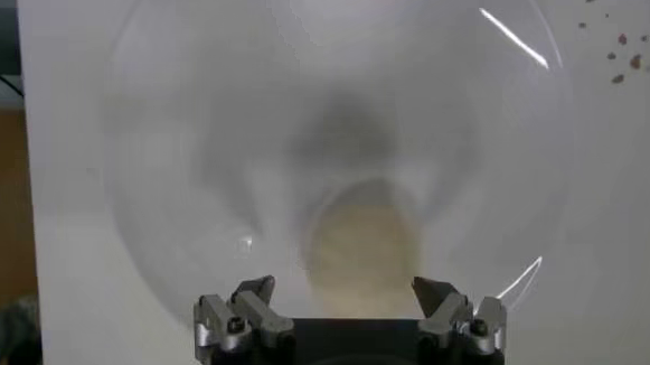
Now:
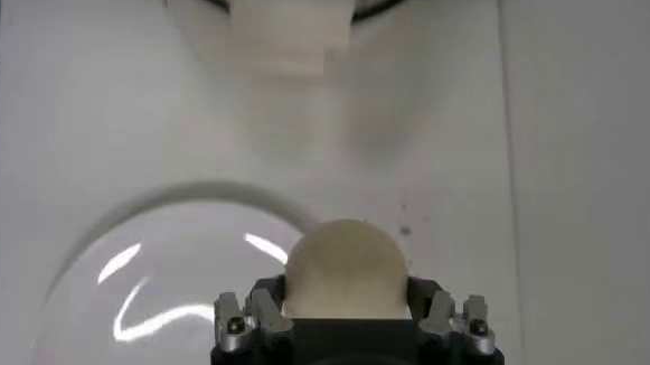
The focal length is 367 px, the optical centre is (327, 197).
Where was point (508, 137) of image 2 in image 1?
out of view
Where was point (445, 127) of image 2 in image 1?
out of view
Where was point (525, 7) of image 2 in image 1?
out of view
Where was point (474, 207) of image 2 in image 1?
out of view
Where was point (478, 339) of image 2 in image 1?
on the gripper
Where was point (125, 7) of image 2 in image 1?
out of view
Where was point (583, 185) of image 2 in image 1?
out of view
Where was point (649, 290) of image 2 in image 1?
out of view
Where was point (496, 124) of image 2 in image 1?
out of view
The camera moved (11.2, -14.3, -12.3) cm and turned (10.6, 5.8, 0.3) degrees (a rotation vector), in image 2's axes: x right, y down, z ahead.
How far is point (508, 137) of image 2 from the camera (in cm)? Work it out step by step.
Same point in image 1: out of view, so can't triangulate
Depth ≈ 48.2 cm
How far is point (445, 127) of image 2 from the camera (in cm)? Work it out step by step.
Same point in image 1: out of view, so can't triangulate
Depth ≈ 46.8 cm
